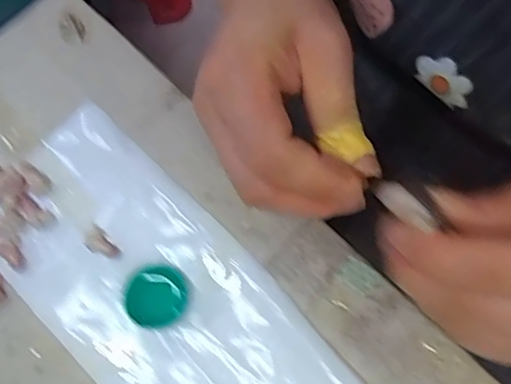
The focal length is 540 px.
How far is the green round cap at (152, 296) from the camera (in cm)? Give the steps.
Opposite edges: (124, 296), (188, 296)
Real size ≈ 3.3 cm
Size in the image = 188 - 124 = 64 px
Depth = focal length * real size / size in the image = 540 * 3.3 / 64 = 27.8 cm
